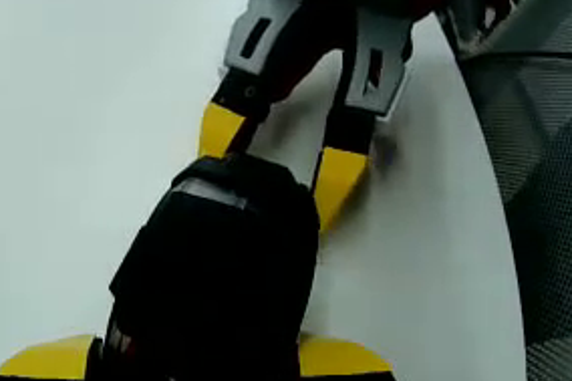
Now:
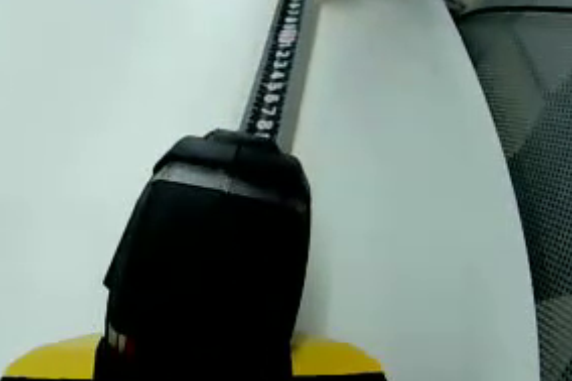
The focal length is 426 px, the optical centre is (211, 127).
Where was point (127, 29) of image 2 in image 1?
[142, 52]
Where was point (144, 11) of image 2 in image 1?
[159, 36]
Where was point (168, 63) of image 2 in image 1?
[179, 87]
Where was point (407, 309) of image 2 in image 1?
[400, 335]
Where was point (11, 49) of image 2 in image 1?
[27, 61]
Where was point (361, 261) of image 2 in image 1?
[356, 286]
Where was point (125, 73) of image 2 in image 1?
[138, 93]
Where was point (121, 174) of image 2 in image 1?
[127, 187]
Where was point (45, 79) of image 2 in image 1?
[59, 92]
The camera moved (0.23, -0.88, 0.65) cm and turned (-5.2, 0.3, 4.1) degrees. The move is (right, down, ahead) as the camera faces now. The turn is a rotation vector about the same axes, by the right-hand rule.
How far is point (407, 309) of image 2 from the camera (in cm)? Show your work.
In image 1: (400, 335)
Lens distortion: too large to triangulate
Depth by eye ~ 15.8 cm
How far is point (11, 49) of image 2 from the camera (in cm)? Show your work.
In image 1: (27, 61)
Lens distortion: too large to triangulate
Depth by eye ~ 27.7 cm
